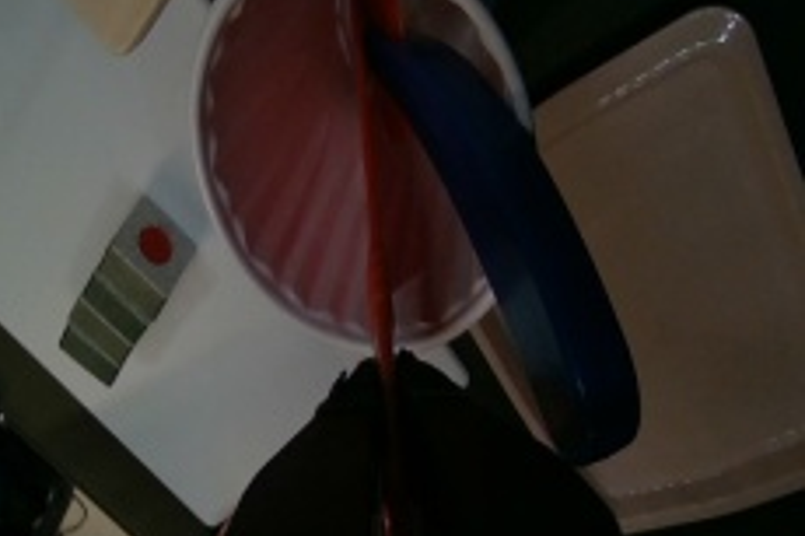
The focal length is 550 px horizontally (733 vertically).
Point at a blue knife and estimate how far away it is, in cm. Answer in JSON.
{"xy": [502, 208], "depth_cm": 12.7}
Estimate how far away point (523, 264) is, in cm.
12.3
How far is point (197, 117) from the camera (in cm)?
16.1
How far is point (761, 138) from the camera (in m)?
0.232
